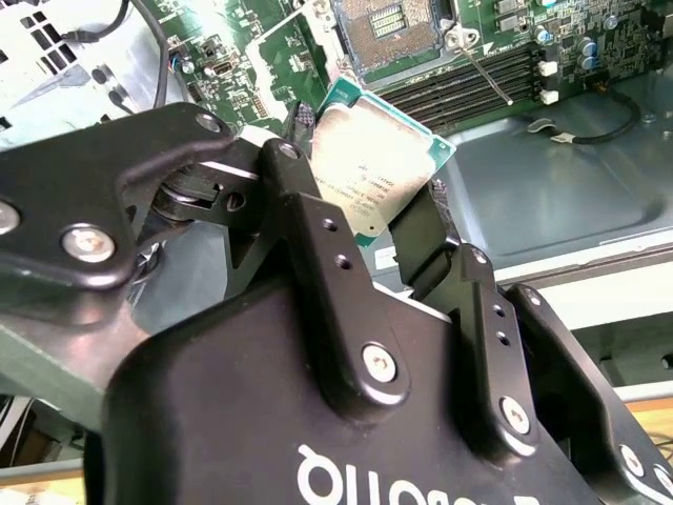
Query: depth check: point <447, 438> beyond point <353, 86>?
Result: nope
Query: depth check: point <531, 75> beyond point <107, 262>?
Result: yep
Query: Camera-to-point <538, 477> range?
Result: 7.7 cm
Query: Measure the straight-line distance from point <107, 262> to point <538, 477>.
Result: 8.4 cm
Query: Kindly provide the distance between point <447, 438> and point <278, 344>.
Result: 3.4 cm
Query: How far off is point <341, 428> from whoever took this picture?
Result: 6.4 cm
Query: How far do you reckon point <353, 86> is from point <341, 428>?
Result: 10.6 cm
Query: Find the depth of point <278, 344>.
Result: 7.0 cm
